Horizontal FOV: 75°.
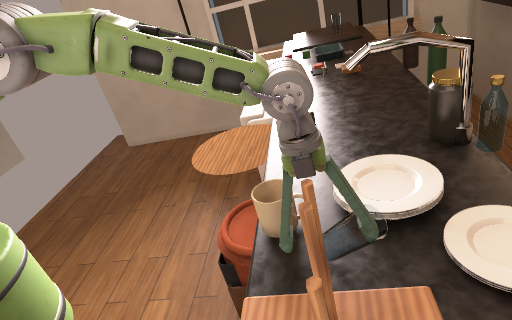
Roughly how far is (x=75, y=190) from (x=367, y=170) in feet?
10.74

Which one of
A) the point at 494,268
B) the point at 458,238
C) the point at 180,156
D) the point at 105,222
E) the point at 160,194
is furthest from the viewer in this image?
the point at 180,156

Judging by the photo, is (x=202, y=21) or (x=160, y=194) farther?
(x=202, y=21)

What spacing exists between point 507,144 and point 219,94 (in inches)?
105.21

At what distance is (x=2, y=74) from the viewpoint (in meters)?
0.42

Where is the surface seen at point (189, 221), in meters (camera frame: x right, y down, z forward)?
(-0.496, 0.458, 2.471)

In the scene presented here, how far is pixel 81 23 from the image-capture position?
1.327ft

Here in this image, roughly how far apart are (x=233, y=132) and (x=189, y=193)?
1482 millimetres

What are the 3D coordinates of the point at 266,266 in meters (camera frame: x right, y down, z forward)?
(0.024, 0.239, 0.743)

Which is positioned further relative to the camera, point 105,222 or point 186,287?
point 105,222

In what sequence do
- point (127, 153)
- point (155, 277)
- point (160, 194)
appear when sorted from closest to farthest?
point (155, 277) → point (160, 194) → point (127, 153)

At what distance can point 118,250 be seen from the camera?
2.37 meters

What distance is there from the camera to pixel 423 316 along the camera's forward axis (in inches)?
21.59

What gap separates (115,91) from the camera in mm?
3721

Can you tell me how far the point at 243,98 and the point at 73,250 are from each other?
2562 mm

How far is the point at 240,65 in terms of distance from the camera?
0.44 m

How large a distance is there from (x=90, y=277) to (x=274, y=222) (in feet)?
6.29

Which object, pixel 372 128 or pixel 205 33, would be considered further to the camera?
pixel 205 33

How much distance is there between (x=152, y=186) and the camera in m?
3.07

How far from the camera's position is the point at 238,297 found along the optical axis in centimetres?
148.3

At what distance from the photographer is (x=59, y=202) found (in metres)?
3.23

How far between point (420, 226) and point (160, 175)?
2800 millimetres

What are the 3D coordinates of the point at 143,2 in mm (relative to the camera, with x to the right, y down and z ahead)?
(-1089, -1525, 3209)
